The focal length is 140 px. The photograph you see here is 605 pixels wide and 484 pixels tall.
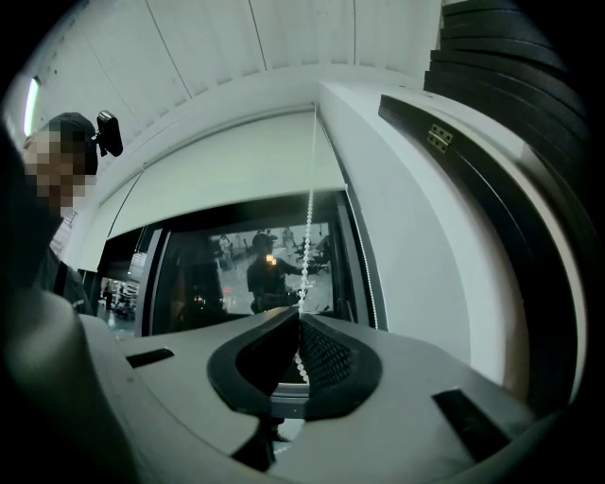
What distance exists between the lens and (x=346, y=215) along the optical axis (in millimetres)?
486

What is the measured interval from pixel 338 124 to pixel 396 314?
0.68 metres

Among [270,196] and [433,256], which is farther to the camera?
[270,196]

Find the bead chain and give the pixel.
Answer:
(307, 240)

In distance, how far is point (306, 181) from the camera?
48.6 centimetres

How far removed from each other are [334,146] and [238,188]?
0.45m

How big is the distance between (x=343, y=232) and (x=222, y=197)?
0.47 meters

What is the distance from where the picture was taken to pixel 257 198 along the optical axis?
478mm

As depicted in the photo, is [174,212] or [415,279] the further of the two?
[174,212]

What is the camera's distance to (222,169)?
583 millimetres

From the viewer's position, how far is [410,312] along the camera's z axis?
0.22 m

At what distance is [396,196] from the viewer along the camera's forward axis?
9.49 inches

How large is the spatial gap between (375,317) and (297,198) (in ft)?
1.44

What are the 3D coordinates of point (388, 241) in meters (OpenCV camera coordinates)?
(0.202, 0.000, 0.298)

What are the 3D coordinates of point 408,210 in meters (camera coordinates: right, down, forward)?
(0.190, -0.055, 0.212)

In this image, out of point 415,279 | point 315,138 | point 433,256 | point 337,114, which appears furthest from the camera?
point 315,138

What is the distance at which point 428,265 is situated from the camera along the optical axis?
0.17 m

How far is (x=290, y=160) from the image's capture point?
550 mm
